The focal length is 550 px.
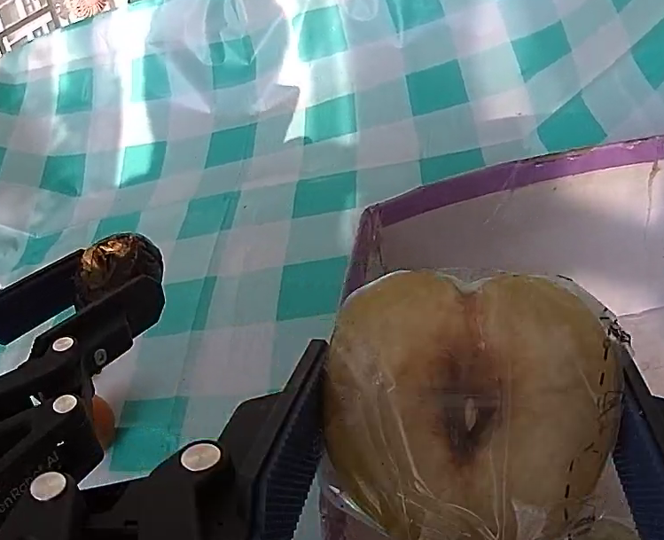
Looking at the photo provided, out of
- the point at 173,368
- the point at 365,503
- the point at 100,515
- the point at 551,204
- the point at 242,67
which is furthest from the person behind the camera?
the point at 242,67

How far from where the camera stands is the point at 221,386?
351 mm

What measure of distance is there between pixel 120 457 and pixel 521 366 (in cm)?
31.1

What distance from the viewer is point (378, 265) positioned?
25.0 cm

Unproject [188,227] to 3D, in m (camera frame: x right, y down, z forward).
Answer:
(-0.134, -0.037, 0.495)

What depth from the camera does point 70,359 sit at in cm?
14.1

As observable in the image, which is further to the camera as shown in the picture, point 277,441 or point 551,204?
point 551,204

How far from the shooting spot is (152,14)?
0.583 metres

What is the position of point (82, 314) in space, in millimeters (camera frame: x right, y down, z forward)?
(-80, 15, 160)

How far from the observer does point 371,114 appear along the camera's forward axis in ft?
1.722

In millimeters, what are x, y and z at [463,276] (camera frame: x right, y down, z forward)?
(28, 1, 115)

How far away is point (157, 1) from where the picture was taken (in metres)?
0.576

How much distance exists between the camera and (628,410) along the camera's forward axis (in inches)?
3.43

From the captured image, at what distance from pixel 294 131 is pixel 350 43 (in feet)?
0.378

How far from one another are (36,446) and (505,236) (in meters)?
0.229

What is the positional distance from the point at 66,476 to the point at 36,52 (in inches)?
28.47

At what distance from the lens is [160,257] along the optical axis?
7.73 inches

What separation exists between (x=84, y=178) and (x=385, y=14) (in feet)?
1.302

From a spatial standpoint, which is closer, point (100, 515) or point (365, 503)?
point (100, 515)

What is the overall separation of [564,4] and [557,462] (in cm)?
50.5

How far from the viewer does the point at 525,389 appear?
96 millimetres

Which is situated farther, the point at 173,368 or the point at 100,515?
the point at 173,368

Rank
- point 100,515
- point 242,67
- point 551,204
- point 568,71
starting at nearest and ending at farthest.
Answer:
point 100,515 < point 551,204 < point 568,71 < point 242,67
